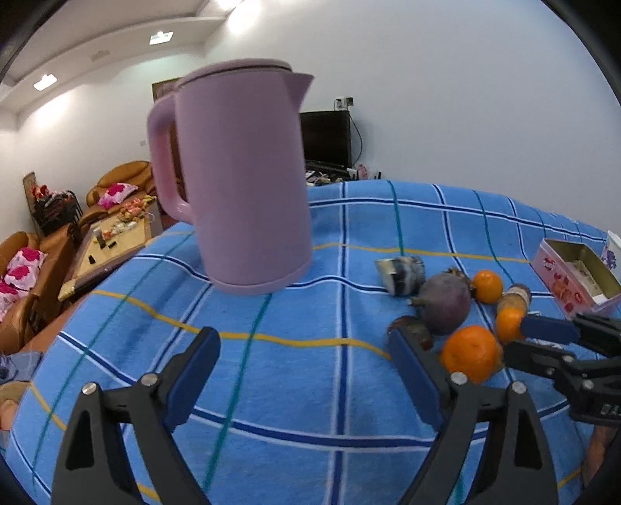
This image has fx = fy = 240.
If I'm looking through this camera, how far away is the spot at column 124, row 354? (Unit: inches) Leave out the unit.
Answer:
6.4
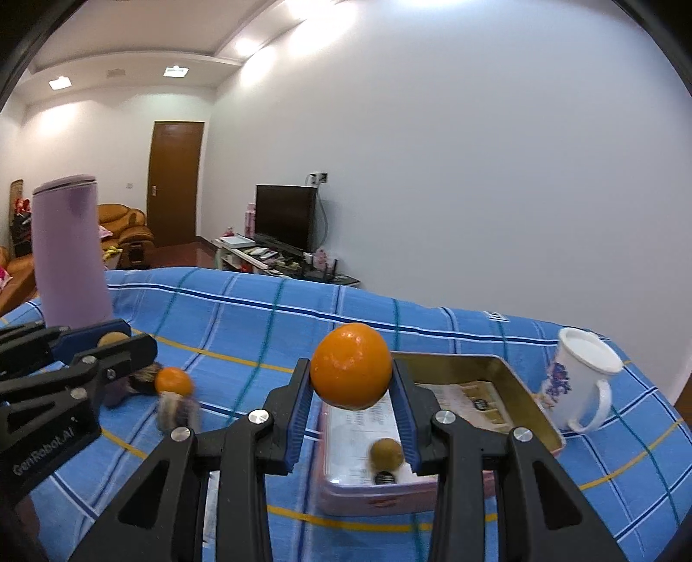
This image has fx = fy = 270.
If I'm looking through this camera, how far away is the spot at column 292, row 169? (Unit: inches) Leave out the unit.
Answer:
75.5
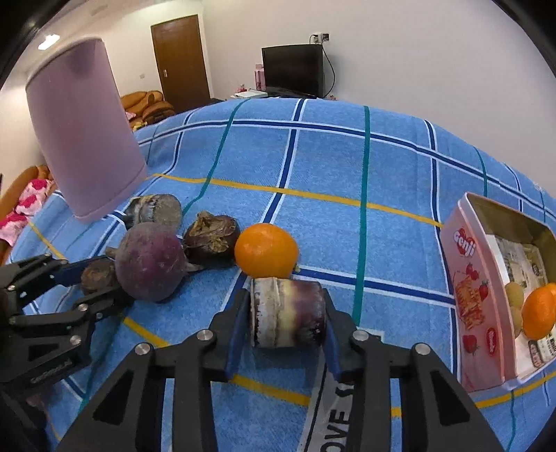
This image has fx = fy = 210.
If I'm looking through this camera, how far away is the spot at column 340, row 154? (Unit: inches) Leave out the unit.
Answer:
7.7
